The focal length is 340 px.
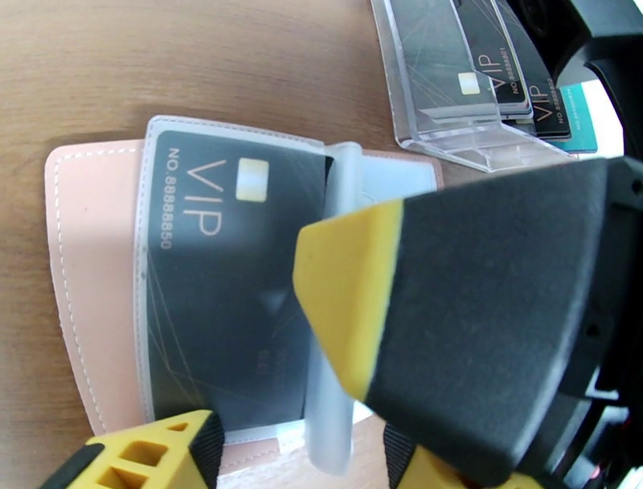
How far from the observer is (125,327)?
0.080 meters

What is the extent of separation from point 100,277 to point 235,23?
9.5 centimetres

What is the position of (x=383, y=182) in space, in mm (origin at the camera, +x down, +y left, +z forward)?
(-28, -30, 130)

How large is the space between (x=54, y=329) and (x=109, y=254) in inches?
1.07

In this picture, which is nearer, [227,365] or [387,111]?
[227,365]

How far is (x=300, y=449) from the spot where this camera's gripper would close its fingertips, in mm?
30

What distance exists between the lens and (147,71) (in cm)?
8.2

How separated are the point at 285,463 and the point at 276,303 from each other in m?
0.062

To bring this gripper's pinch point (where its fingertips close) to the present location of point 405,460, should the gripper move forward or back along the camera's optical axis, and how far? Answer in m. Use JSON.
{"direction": "back", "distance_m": 0.023}

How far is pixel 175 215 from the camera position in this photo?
0.083m

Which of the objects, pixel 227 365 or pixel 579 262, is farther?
pixel 227 365

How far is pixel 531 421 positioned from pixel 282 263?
0.078m

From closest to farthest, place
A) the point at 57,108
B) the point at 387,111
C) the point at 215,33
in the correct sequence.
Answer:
the point at 57,108 < the point at 215,33 < the point at 387,111

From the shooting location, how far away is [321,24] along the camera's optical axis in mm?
116

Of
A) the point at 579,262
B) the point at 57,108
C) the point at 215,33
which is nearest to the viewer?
the point at 579,262

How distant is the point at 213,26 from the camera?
0.092 metres

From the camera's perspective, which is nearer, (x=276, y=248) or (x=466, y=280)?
(x=466, y=280)

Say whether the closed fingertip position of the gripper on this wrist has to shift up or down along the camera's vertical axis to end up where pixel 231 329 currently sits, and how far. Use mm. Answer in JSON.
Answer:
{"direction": "up", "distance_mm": 27}

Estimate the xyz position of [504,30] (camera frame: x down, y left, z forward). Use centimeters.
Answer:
(-10.3, -9.1, 10.7)

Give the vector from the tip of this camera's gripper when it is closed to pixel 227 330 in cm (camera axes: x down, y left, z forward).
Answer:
(-2.7, 2.5, 0.1)

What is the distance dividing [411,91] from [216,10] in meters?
0.089

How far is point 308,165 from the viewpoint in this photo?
0.101 m

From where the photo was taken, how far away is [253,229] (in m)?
0.094

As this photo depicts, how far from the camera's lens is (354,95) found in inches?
4.88

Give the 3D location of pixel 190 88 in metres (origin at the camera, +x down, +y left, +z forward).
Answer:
(-0.050, 0.036, 0.090)

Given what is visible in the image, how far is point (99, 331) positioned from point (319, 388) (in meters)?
0.068

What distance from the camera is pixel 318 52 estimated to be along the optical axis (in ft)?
0.378
